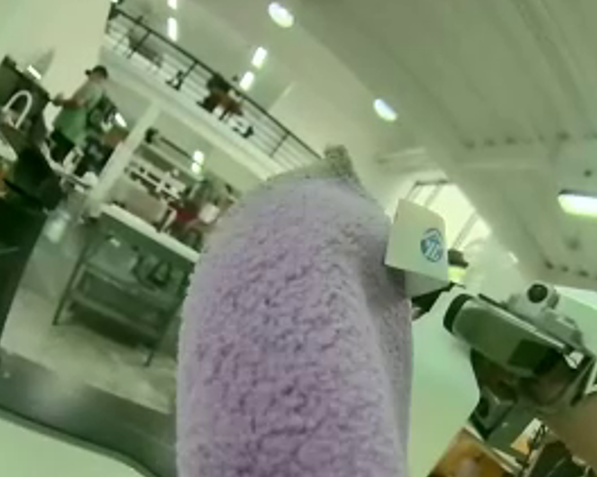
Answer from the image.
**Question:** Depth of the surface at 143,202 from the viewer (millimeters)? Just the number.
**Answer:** 3422

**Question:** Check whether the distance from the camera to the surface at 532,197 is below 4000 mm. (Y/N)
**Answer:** Y.

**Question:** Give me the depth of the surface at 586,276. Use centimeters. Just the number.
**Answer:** 338.9

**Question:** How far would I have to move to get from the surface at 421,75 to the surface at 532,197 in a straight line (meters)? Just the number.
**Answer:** 1.603

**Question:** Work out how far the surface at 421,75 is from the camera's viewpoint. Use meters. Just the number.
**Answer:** 2.946

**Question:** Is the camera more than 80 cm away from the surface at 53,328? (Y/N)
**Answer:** Y.

